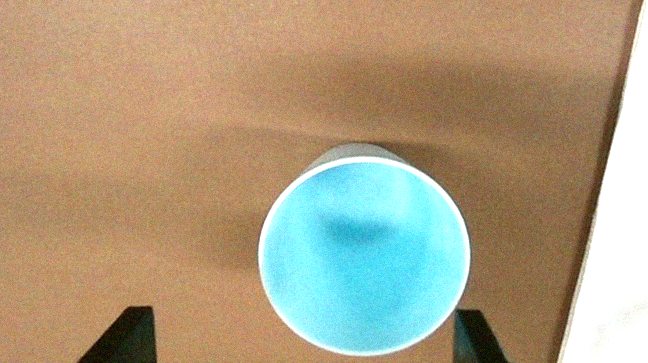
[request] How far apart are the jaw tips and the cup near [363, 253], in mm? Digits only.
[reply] 105
